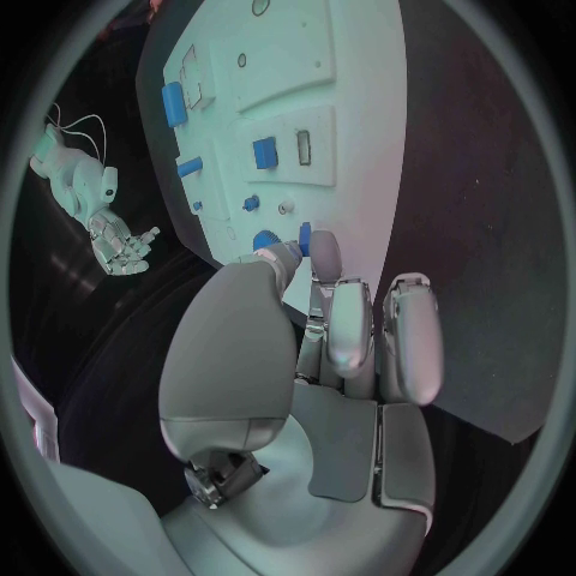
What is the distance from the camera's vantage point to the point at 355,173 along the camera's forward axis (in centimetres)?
11.1

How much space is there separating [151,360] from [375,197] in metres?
0.737

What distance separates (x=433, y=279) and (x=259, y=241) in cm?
20.4

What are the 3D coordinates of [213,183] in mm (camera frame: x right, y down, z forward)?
(-120, -131, 218)

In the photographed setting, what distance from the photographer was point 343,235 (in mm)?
149

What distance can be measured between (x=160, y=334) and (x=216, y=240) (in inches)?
18.49

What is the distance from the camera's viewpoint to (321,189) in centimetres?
13.8

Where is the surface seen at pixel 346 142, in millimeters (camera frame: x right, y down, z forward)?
(43, -90, 102)

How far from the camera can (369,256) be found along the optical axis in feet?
0.463

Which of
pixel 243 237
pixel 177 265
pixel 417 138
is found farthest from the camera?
pixel 177 265

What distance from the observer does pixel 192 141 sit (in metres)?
0.209

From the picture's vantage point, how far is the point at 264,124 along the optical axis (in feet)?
0.416

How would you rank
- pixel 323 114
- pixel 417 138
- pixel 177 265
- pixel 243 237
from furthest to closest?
pixel 177 265, pixel 243 237, pixel 323 114, pixel 417 138

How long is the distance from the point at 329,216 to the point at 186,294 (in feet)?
2.371

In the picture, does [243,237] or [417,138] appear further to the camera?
[243,237]

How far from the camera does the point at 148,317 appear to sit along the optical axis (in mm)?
597

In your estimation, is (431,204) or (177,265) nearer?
(431,204)

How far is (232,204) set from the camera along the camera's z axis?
238mm

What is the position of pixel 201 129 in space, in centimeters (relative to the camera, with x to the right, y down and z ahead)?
(-13.8, -19.8, 18.4)

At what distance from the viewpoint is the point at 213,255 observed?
414mm

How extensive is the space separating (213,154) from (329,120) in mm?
181

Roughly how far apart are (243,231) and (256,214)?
5.4 cm
